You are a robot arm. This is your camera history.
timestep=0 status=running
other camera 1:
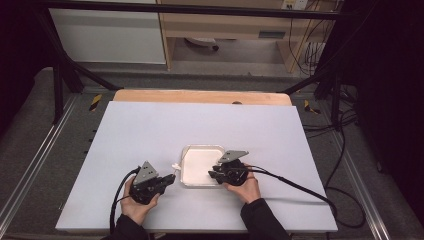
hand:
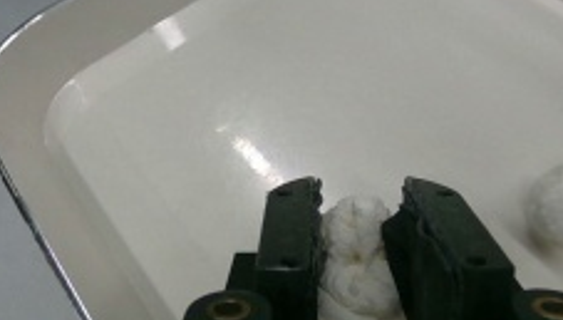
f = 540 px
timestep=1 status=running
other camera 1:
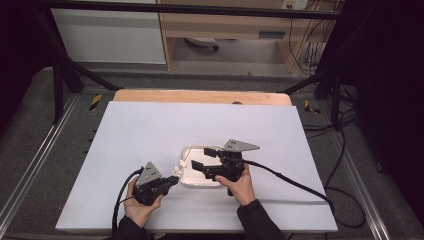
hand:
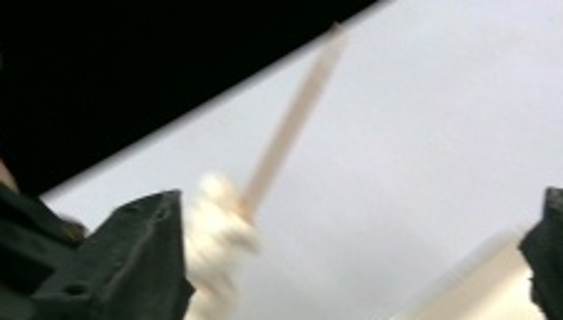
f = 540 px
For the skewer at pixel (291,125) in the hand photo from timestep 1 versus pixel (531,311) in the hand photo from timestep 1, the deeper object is the skewer at pixel (291,125) in the hand photo from timestep 1.
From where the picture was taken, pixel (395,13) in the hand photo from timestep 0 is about 0.15 m away.
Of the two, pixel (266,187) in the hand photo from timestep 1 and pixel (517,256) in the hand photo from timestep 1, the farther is pixel (266,187) in the hand photo from timestep 1.
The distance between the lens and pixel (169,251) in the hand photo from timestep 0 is 0.12 m.
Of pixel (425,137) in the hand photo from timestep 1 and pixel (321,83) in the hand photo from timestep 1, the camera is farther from pixel (321,83) in the hand photo from timestep 1.
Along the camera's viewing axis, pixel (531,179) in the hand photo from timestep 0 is 0.12 m out.
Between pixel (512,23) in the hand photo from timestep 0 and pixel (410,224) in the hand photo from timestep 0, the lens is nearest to pixel (410,224) in the hand photo from timestep 0.
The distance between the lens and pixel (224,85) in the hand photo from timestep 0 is 0.15 m.
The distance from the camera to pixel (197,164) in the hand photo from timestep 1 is 0.43 m.
